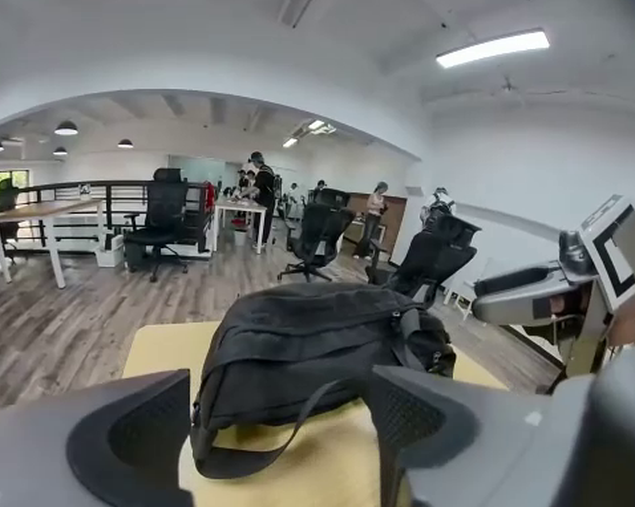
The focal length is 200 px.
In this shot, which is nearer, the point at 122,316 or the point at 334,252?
the point at 122,316

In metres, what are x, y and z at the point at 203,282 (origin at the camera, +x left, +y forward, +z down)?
(1.221, 1.930, 0.294)

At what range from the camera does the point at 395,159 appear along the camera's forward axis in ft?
14.822

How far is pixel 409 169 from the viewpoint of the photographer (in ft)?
12.741

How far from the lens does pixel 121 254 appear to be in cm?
183.3

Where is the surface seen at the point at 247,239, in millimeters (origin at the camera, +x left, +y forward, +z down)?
(1457, 4044, -312)

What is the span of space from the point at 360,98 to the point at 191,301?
3637mm

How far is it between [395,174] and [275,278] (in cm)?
384.7

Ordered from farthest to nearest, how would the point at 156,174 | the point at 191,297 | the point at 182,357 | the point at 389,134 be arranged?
the point at 389,134 → the point at 156,174 → the point at 191,297 → the point at 182,357

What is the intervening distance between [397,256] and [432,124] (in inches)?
111.16

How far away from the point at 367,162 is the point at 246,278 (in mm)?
4742

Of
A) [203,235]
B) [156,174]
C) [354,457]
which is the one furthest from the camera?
[203,235]

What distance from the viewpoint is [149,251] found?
81.98 inches

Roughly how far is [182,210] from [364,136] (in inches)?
117.90

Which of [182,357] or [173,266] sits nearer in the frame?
[182,357]

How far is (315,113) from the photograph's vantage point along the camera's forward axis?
102.04 inches

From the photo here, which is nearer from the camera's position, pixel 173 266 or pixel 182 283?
pixel 182 283

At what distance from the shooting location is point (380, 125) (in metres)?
3.060

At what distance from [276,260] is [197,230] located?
1.278 meters

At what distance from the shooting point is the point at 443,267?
1328mm

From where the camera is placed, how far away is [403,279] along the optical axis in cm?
148.3

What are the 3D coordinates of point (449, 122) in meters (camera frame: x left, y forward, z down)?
(-2.499, 3.161, -2.459)

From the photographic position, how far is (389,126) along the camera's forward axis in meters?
3.134
